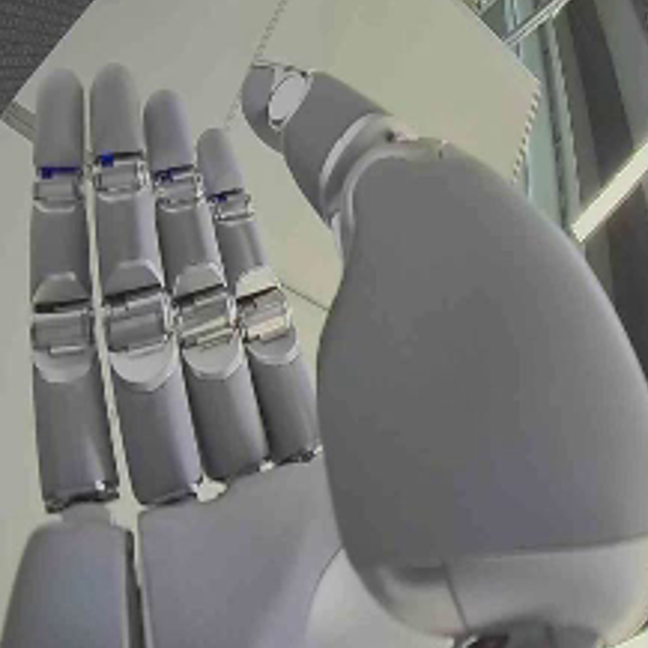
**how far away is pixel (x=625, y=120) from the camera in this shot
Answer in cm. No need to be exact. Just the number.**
205

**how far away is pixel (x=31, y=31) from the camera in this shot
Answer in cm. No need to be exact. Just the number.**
25

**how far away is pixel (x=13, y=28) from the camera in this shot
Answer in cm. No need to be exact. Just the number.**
23

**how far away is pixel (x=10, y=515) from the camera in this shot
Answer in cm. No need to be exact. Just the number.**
97

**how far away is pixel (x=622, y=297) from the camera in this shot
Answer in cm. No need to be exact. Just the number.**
209

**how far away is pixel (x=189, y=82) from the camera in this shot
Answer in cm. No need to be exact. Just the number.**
114

